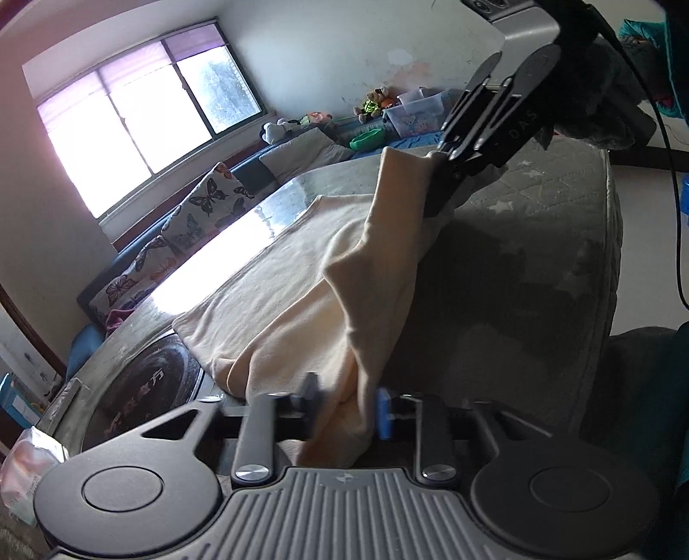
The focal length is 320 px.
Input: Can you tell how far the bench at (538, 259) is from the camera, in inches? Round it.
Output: 7 in
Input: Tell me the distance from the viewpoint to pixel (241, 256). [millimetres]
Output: 457 mm
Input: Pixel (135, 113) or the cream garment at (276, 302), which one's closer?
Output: the cream garment at (276, 302)
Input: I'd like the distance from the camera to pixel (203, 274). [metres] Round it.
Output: 0.48 m
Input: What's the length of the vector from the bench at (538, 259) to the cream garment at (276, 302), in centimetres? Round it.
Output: 22 cm
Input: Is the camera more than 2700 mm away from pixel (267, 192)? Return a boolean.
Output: false
